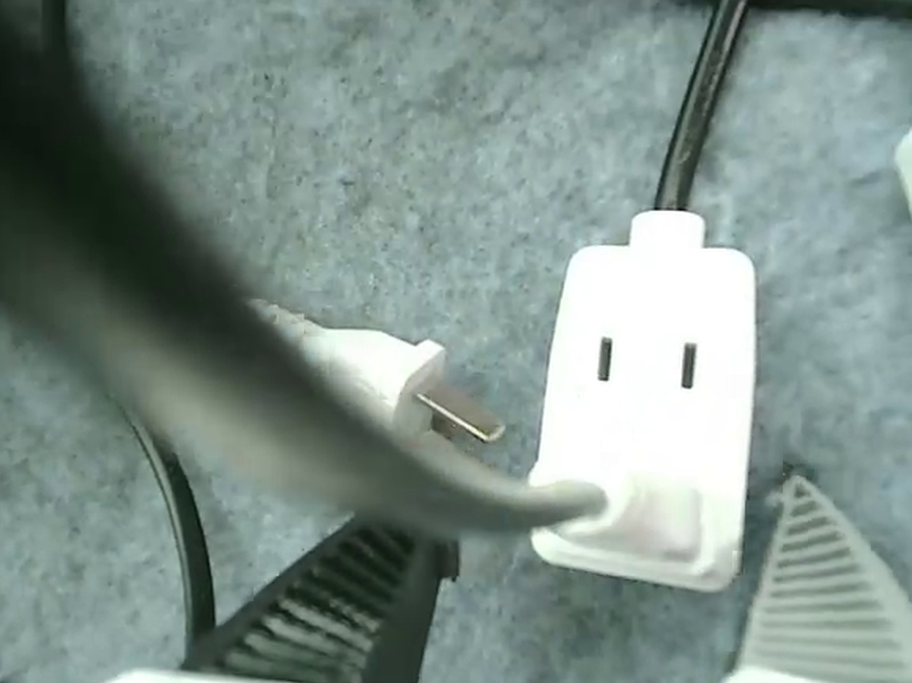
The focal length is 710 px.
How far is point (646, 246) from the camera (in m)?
0.110
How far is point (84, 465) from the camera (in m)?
0.149
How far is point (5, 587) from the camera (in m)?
0.156
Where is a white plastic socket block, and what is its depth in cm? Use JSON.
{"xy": [662, 376], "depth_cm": 10.8}
